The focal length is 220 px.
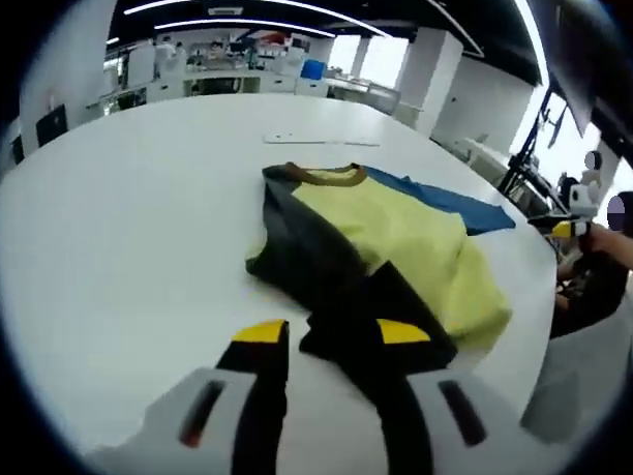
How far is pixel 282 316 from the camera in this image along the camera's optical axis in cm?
16.2

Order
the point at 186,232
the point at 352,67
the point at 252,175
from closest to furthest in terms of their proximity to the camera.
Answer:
the point at 186,232 < the point at 252,175 < the point at 352,67

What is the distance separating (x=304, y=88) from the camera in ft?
6.50

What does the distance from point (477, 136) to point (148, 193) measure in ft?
17.91

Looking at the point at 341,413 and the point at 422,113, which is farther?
the point at 422,113

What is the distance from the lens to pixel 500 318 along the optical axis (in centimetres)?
13.6

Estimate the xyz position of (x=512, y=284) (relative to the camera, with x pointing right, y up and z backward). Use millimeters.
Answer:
(315, -80, -240)

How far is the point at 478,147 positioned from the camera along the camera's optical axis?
164.9 cm

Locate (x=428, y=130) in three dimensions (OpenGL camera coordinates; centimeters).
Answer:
(245.3, 234.3, -392.9)

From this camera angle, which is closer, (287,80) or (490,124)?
(287,80)

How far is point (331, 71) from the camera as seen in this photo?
13.626 feet

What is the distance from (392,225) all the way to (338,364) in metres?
0.18

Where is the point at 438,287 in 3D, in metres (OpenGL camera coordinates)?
(0.095, -0.040, -0.149)

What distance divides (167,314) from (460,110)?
18.738ft

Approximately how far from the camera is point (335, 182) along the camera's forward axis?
307 millimetres

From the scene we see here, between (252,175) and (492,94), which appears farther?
(492,94)

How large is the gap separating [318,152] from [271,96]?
546 mm

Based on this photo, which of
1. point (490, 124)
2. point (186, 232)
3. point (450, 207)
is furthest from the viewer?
point (490, 124)

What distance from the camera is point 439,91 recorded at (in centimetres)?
320.9

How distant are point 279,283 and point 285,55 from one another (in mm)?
2566

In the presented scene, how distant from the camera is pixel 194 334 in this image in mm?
132

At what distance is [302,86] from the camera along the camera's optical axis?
76.95 inches

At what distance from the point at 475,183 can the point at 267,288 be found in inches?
26.52
